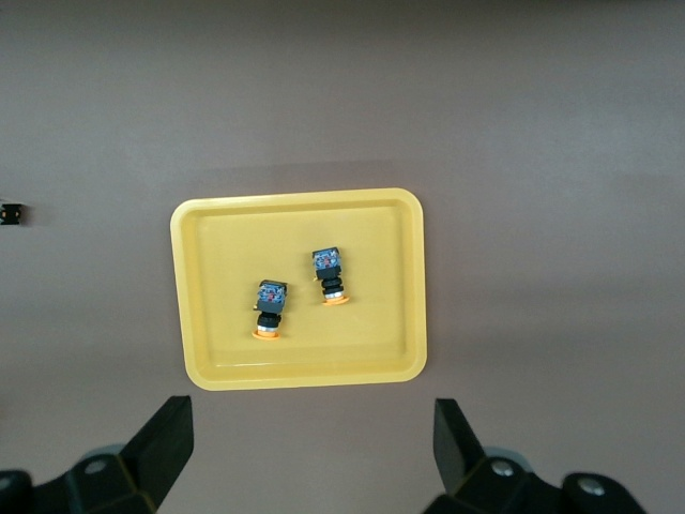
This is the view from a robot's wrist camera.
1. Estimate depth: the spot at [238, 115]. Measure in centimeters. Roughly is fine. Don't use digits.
Fifty-six centimetres
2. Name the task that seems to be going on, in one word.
Sorting
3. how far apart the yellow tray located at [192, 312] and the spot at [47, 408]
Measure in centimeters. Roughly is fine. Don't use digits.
Twenty-seven centimetres
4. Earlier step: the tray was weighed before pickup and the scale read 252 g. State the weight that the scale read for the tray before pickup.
252 g
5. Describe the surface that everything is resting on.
A plain, smooth grey surface
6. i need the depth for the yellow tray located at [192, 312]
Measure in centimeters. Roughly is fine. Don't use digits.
Fifty-eight centimetres
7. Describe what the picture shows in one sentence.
Two small blue and black parts with orange ends lie in a yellow tray on a grey surface, with two black gripper fingers at the bottom edge and a small dark object at the left edge.
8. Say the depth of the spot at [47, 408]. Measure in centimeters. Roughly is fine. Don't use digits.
Sixty-one centimetres
